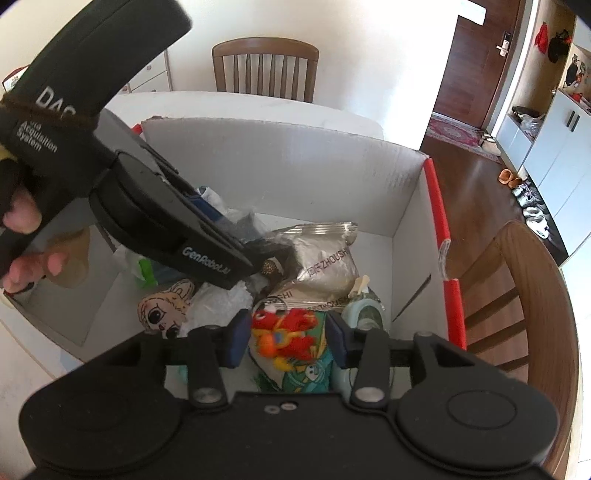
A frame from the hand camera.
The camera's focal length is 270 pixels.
[request] camera distance: the surface at x=329, y=251 less than the surface at x=478, y=242? (yes/no)
[reply] Yes
[request] camera to the surface at x=457, y=123 distance pls
No need to be exact.
[reply] About 222 cm.
[request] How far apart, point to point, are the surface at x=501, y=243 and the surface at x=478, y=242? No need to be exact.
[reply] approx 125 cm
[request] In this picture, how far from the camera is the surface at x=355, y=150? No need to be exact.
[reply] I'd say 22 cm.
[request] Which one is more distant from the lens: the surface at x=501, y=243 or the surface at x=393, y=64?
[reply] Probably the surface at x=393, y=64.
[request] Give the 3D distance separating the surface at x=457, y=123 and the surface at x=355, y=150. No need to be exact.
[reply] Around 287 cm, point to point.
[request] If I'm looking through this camera, how far away is the surface at x=468, y=261? No need to be exact.
[reply] Maybe 124 cm.
